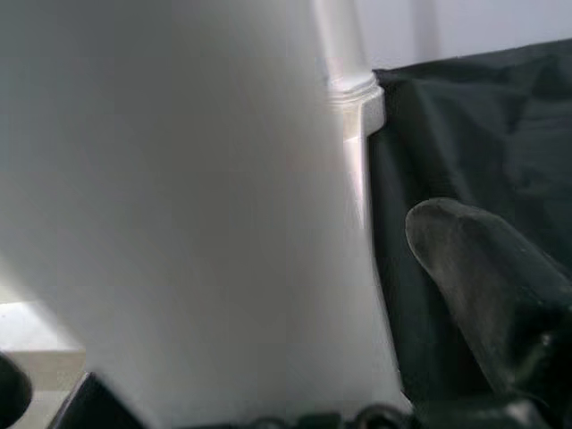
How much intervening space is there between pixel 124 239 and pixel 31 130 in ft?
0.090

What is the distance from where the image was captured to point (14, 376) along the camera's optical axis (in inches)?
3.89

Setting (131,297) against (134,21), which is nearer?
(134,21)

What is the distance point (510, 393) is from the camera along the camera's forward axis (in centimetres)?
6.3

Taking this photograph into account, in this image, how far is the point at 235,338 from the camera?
71 millimetres

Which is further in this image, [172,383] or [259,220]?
[172,383]

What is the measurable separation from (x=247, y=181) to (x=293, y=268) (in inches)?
0.71

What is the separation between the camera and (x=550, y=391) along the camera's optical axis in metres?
0.067

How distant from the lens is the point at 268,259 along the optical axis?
0.208ft

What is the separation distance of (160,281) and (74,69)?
0.041 m

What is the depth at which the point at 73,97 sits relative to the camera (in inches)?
2.64

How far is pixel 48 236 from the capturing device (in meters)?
0.077

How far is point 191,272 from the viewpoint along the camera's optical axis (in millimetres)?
66

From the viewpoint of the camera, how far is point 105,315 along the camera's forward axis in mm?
80

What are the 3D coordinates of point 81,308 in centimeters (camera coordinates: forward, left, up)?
(7.6, 4.3, -2.1)

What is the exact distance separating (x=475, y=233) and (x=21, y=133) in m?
0.093

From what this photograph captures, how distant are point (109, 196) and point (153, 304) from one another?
0.99 inches

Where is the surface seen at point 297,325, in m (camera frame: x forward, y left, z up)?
(0.067, -0.002, -0.021)

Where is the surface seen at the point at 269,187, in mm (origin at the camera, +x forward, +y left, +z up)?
(67, 3, 4)

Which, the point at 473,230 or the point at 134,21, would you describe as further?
the point at 473,230

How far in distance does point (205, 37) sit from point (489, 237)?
66 mm
